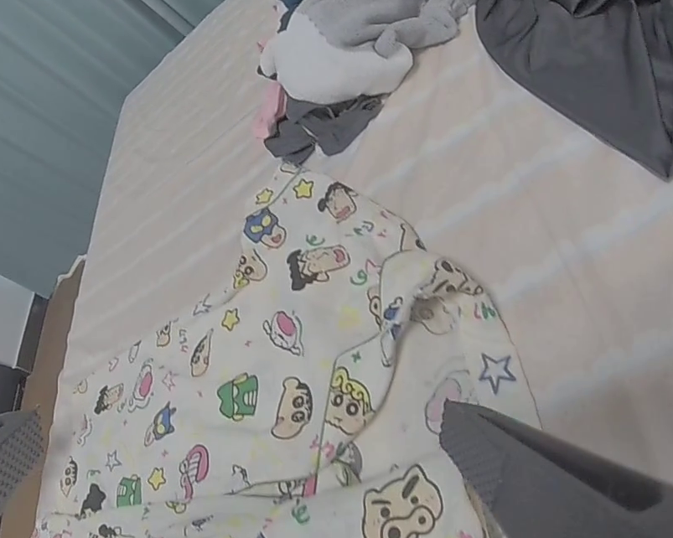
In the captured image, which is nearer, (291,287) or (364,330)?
(364,330)

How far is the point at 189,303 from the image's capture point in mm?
514

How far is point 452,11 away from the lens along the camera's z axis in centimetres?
42.9

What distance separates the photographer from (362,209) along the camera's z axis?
38.5 centimetres

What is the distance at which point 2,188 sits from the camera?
153.8cm

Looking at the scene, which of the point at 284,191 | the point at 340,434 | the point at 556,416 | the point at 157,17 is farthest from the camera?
the point at 157,17

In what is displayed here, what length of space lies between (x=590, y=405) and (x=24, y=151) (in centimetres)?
195.0

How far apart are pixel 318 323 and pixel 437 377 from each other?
10.9 centimetres

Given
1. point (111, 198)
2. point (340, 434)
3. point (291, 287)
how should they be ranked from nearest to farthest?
point (340, 434), point (291, 287), point (111, 198)

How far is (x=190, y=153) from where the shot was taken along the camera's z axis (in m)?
0.710

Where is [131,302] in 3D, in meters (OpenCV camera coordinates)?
(-0.305, 0.058, 0.608)

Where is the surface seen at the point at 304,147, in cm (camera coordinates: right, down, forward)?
(-3.5, -14.2, 49.9)

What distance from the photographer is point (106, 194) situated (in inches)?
36.25

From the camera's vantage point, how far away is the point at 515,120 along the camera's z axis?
0.355 metres

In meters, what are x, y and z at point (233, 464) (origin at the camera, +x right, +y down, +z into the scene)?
(-0.082, 0.171, 0.359)

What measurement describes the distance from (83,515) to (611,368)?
51.4cm

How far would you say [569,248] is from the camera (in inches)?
11.42

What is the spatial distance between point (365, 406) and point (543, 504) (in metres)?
0.243

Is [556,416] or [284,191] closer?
[556,416]

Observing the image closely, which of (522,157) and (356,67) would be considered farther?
(356,67)

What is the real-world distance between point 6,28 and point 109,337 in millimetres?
1301

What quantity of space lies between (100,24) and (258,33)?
0.845 metres

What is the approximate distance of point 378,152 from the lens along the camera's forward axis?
17.13 inches
